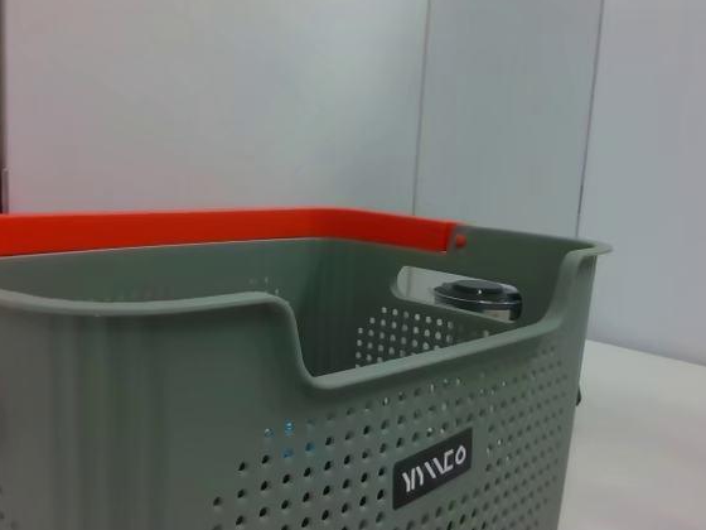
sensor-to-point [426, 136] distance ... 773 mm
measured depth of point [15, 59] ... 461 mm
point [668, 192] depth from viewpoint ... 973 mm
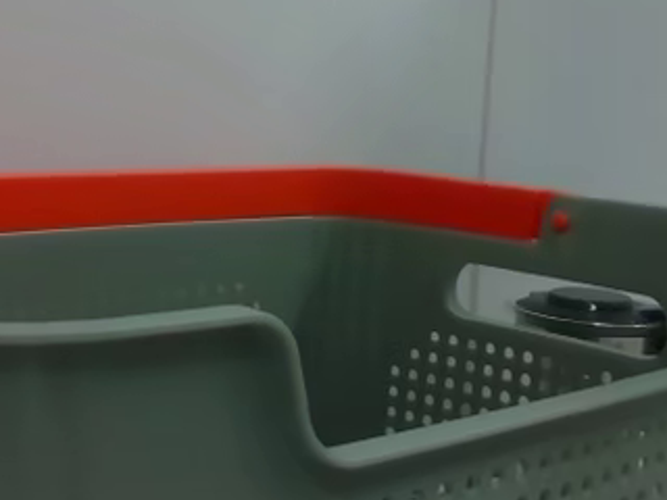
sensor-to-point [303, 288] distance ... 609 mm
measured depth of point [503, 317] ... 765 mm
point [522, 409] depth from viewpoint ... 335 mm
